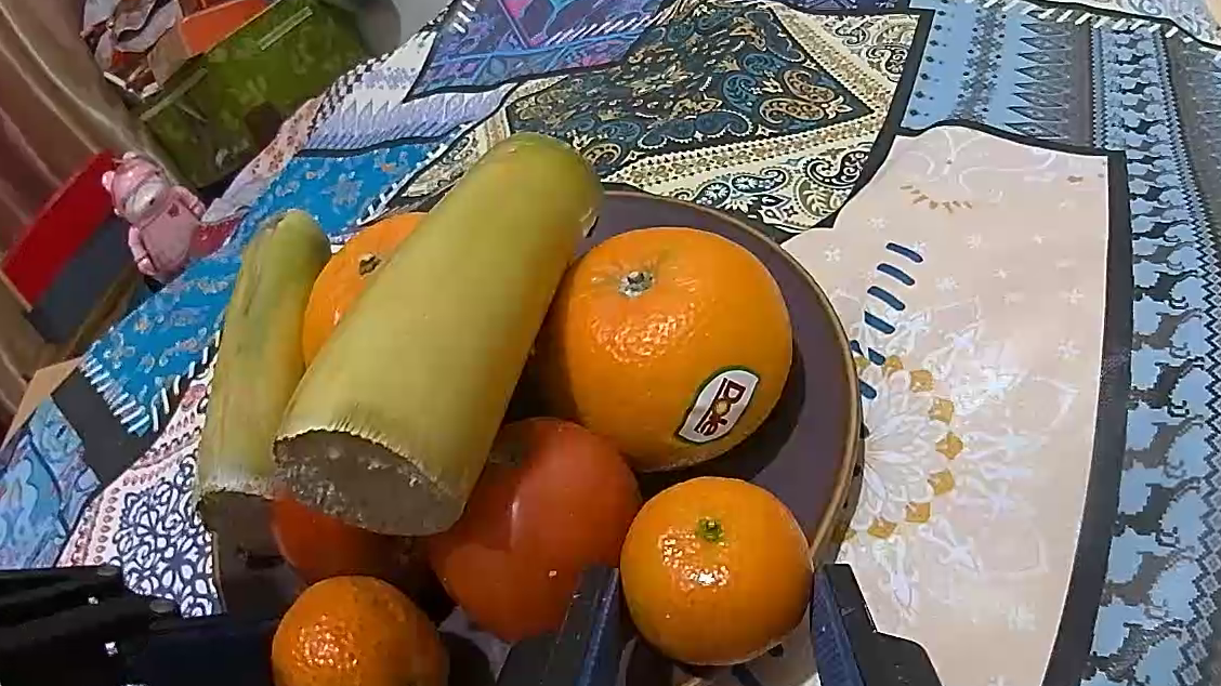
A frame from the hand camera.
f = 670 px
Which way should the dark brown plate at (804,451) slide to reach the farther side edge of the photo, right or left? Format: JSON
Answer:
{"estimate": "left"}
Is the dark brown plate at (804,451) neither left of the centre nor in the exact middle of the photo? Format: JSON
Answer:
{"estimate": "yes"}
